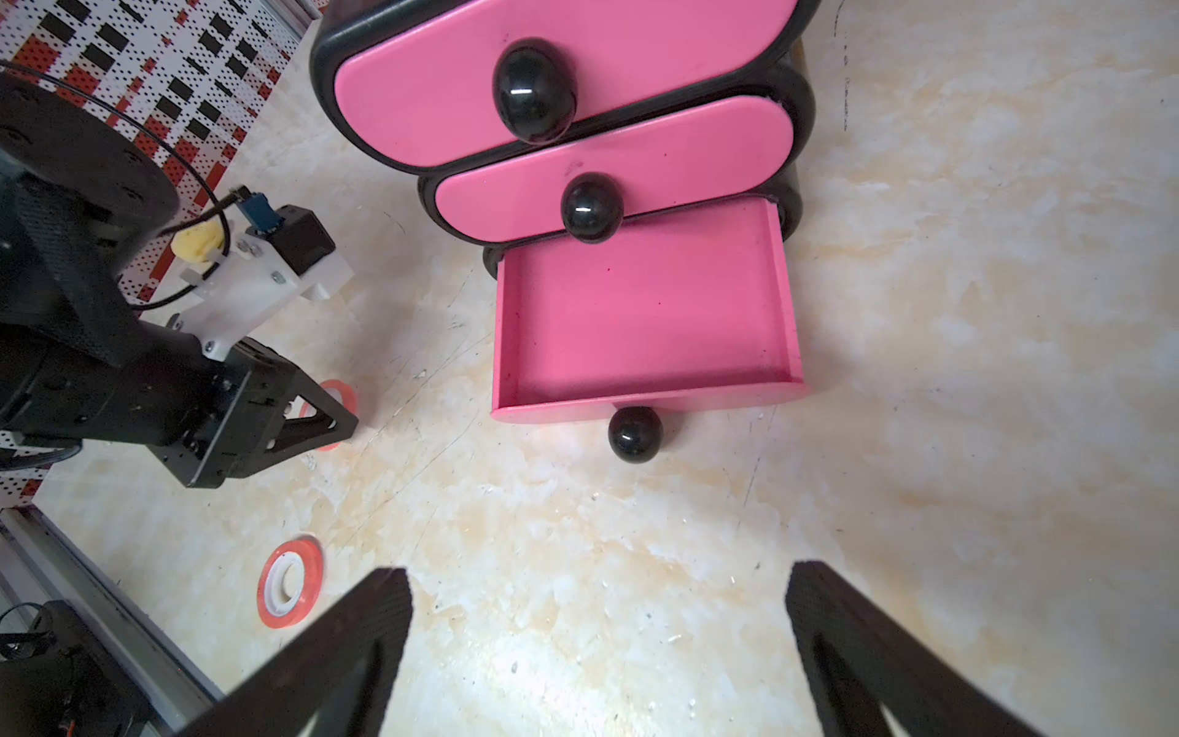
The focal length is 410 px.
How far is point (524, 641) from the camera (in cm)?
24.0
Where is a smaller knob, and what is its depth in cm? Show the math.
Pixel: (591, 201)
Opposite edges: (561, 208), (622, 208)
Span in the image = 622 − 561 = 61 px
Actual span ≈ 2.9 cm
Distance = focal length × actual span ÷ span in the image = 410 × 2.9 ÷ 61 = 19.5 cm
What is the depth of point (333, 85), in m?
0.159
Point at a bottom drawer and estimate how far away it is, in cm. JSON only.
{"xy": [653, 318], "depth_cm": 26.7}
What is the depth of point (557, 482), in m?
0.265
